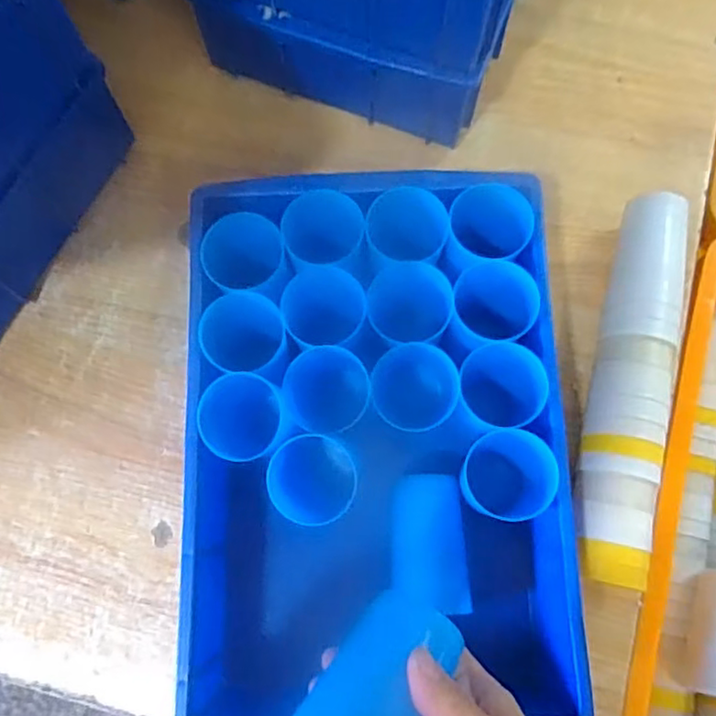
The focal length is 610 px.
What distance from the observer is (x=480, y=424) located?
43.7cm

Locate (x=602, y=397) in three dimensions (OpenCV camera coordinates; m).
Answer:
(0.204, 0.034, 0.514)

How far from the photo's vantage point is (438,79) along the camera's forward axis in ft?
1.747

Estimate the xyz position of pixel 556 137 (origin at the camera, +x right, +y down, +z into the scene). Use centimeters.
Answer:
(19.7, -21.7, 62.9)

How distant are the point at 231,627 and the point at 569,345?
0.387 meters

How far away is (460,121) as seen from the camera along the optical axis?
580 mm

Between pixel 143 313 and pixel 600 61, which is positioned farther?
pixel 600 61

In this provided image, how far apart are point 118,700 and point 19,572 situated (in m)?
0.136

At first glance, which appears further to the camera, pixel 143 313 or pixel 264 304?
pixel 143 313

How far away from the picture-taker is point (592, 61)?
2.153 feet

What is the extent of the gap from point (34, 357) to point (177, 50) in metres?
0.374

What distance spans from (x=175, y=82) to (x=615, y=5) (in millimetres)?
469

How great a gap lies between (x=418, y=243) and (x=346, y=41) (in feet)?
0.665

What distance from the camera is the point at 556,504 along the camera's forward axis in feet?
1.381

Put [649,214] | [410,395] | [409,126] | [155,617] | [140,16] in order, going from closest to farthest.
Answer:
[410,395] < [155,617] < [649,214] < [409,126] < [140,16]

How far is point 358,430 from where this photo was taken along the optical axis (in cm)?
45.0

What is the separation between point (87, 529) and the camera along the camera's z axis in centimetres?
50.7

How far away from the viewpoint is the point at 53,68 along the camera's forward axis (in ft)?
1.590

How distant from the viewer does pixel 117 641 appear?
0.482m

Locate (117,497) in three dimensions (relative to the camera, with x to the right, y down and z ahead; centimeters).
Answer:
(-20.8, 12.1, 51.6)

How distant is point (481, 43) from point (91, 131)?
0.337 meters

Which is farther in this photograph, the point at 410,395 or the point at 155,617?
the point at 155,617

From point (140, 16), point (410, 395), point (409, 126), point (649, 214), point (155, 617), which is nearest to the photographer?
point (410, 395)
